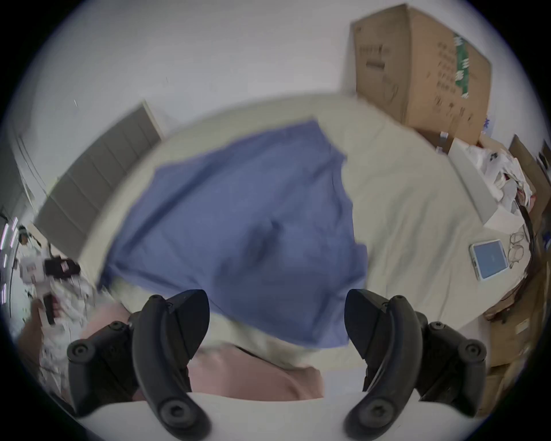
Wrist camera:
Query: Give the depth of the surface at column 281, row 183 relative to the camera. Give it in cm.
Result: 31.6 centimeters or so.
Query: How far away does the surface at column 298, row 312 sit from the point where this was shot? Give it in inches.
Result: Depth: 7.2 inches.
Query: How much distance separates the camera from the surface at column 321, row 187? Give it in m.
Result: I'd estimate 0.293 meters.
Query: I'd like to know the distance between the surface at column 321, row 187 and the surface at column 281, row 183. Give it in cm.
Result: Just about 7.7 centimeters.
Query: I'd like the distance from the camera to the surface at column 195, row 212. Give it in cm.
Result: The depth is 32.0 centimeters.
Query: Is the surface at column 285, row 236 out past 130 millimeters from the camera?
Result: Yes
